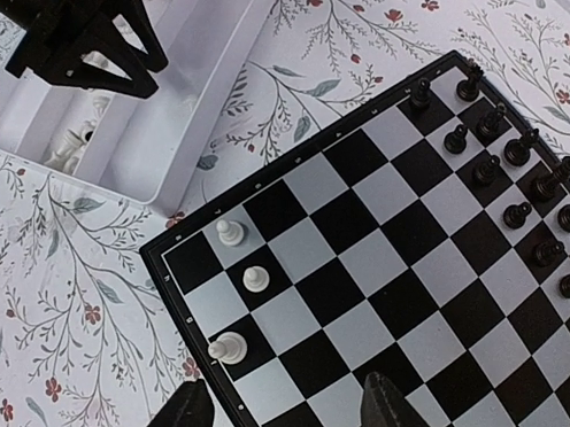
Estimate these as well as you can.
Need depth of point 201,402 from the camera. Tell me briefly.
Seen from the camera, point 201,402 lies at a depth of 9.1 centimetres.
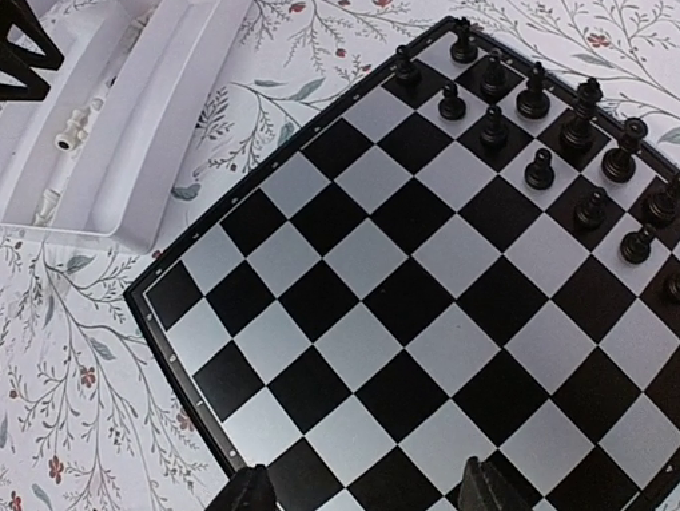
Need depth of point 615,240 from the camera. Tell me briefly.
Seen from the camera, point 615,240 lies at a depth of 19.4 centimetres.
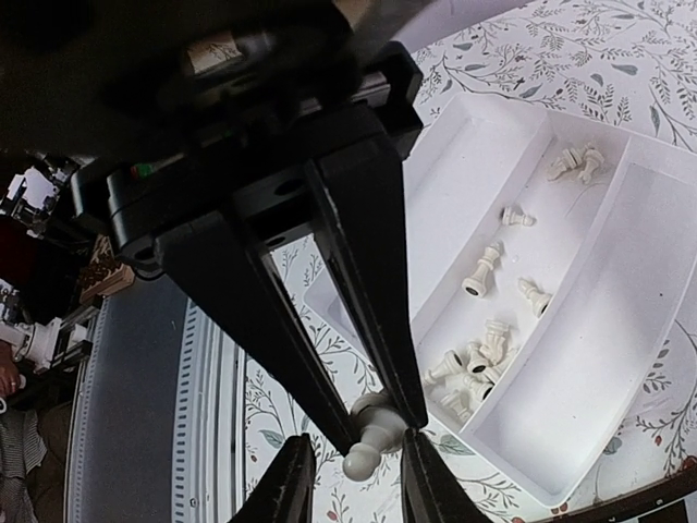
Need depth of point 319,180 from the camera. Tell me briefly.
Seen from the camera, point 319,180 lies at a depth of 8.2 centimetres.
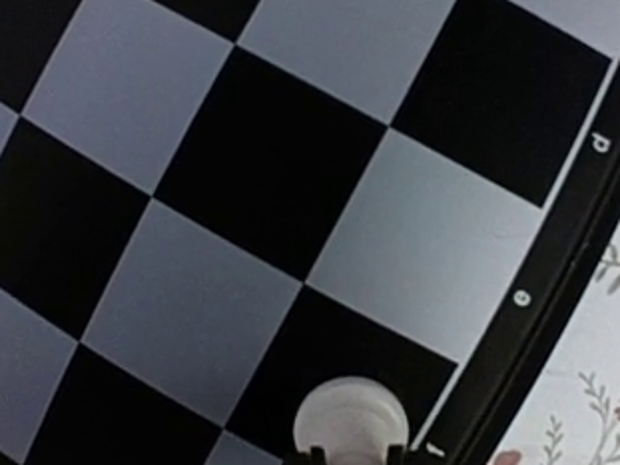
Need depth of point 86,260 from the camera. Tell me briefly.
Seen from the camera, point 86,260 lies at a depth of 12.3 centimetres.
